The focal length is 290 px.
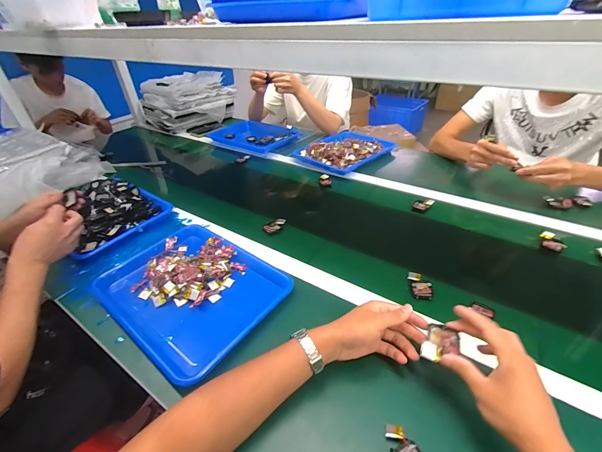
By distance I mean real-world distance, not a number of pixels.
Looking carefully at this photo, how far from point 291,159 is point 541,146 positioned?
777 millimetres

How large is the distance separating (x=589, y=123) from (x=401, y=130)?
1648 millimetres

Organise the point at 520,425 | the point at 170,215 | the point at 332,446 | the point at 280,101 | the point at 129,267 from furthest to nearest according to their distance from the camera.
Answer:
the point at 280,101, the point at 170,215, the point at 129,267, the point at 332,446, the point at 520,425

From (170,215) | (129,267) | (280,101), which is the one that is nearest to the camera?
(129,267)

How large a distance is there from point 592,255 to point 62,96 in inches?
84.89

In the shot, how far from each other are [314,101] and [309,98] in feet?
0.109

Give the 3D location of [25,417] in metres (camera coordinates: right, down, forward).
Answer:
(-0.530, 0.369, 0.560)

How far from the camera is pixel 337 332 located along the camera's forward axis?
1.287ft

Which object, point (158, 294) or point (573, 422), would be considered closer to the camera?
point (573, 422)

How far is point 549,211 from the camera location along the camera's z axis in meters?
0.737

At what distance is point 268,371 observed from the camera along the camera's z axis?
1.200ft

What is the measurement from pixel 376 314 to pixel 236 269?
30.3cm

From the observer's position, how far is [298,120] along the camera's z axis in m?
1.334

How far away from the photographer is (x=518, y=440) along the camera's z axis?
0.285m

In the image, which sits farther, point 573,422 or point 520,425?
point 573,422

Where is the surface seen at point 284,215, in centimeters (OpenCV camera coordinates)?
(-7.5, -4.9, 134.6)

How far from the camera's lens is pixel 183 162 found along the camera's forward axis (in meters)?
1.399

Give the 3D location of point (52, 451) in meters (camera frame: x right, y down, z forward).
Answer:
(-0.505, 0.456, 0.590)

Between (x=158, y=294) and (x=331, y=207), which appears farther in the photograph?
(x=331, y=207)

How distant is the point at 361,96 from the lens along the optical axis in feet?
8.184

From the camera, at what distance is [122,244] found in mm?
672

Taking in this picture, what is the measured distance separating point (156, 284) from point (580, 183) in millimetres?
1000

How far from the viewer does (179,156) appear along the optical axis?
140.9 centimetres
